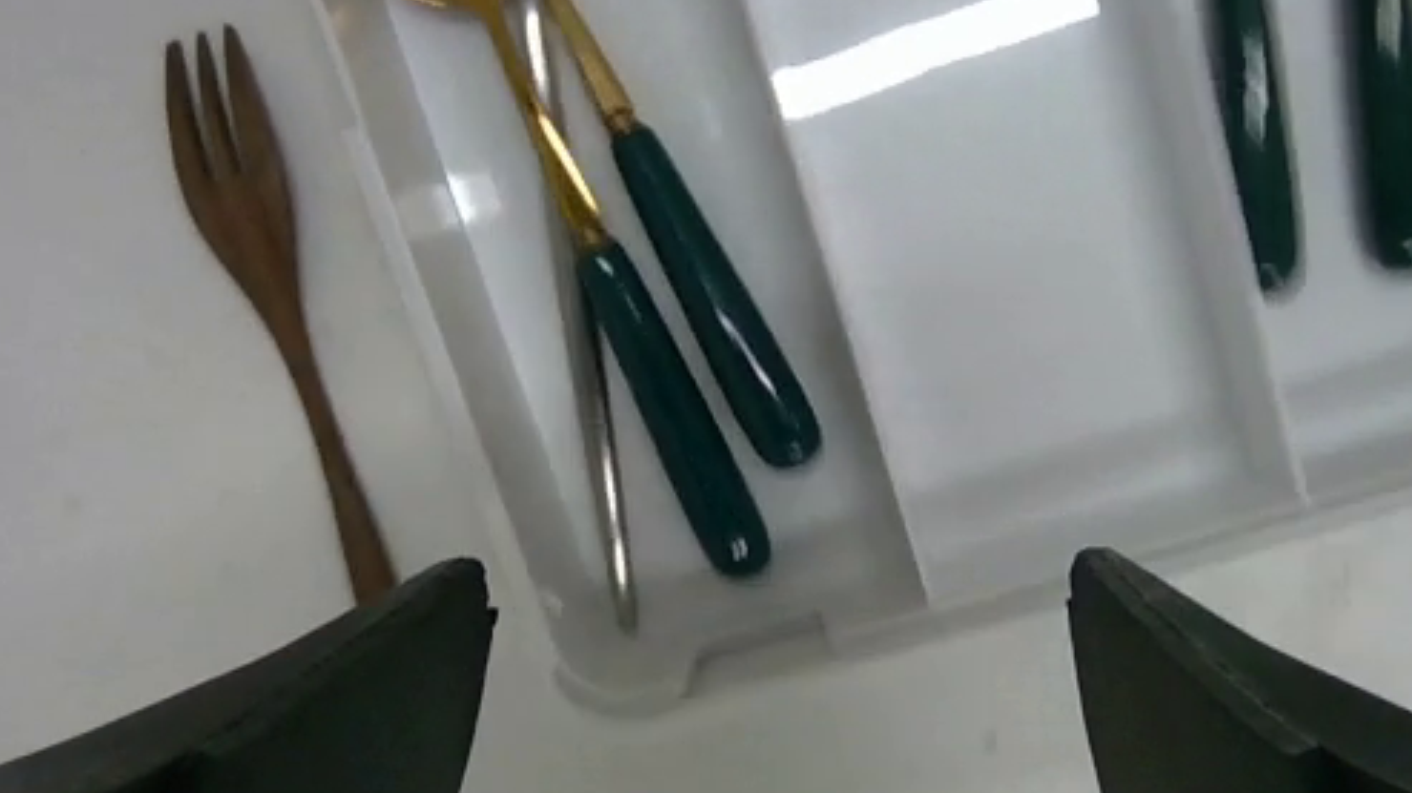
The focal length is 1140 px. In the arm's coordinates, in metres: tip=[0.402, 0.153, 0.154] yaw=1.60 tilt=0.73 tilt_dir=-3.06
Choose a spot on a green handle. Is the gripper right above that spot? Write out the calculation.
Green handle: pixel (760, 382)
Where the gripper would land: (822, 450)
Gap right in the image: about -0.014 m
Gap up in the image: about 0.015 m
Image right, in the arm's axes = (cos(yaw), sin(yaw)) = (cos(1.60), sin(1.60)) = (-0.029, 1.000)
Image up, in the arm's axes = (-sin(yaw), cos(yaw)) = (-1.000, -0.029)
Move = gap right * image right + gap up * image up = -0.014 * (-0.029, 1.000) + 0.015 * (-1.000, -0.029) = (-0.015, -0.014) m
Target = tip + move = (0.402, 0.153) + (-0.015, -0.014) = (0.387, 0.139) m
Length of the move = sqrt((-0.015)^2 + (-0.014)^2) = 0.021 m
Lined up (within 0.02 m)? 0.021 >= 0.02, so no
